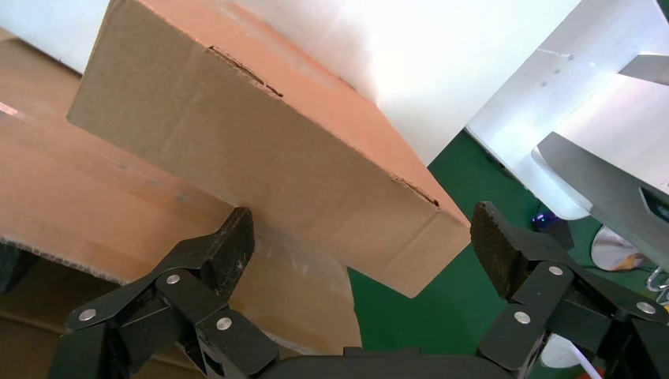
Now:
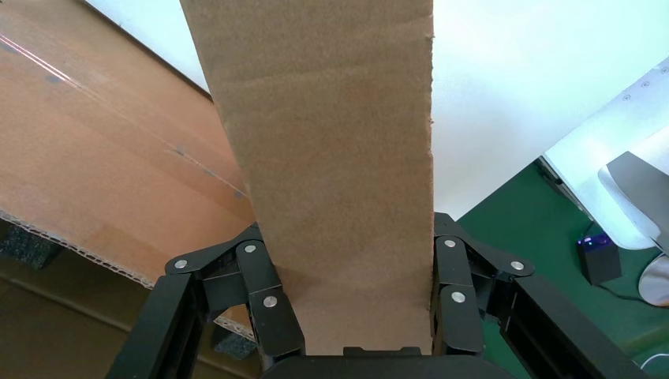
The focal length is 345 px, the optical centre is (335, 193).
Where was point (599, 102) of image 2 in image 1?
[490, 90]
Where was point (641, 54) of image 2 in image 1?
[514, 49]
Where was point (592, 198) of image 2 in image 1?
[531, 177]
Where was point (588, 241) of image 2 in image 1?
[540, 218]
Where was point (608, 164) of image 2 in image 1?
[538, 145]
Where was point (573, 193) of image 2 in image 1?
[512, 173]
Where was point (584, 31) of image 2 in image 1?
[464, 33]
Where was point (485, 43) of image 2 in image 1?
[384, 49]
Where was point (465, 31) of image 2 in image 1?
[365, 40]
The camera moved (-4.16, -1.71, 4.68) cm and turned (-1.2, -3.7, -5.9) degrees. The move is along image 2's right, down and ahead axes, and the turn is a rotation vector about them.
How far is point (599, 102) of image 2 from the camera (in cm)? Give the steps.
Match in image 1: (490, 90)
Lens distortion: small
Corrected for the turn = (490, 90) rotated by (1.2, 3.7, 5.9) degrees = (529, 97)
Shift in x = 529 - 599 = -70 px
Pixels from centre = 529 - 335 = 194 px
Depth = (focal length * move right - pixels from centre * move ahead) / shift = (345 * (-4.16) - 194 * 4.68) / (-70) = (-1435.2 - 907.92) / (-70) = -2343.12 / (-70) = 33.5 cm
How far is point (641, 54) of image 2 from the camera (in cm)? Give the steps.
Match in image 1: (514, 49)
Lens distortion: small
Corrected for the turn = (514, 49) rotated by (1.2, 3.7, 5.9) degrees = (560, 56)
Shift in x = 560 - 641 = -81 px
Pixels from centre = 560 - 335 = 225 px
Depth = (focal length * move right - pixels from centre * move ahead) / shift = (345 * (-4.16) - 225 * 4.68) / (-81) = (-1435.2 - 1053) / (-81) = -2488.2 / (-81) = 30.7 cm
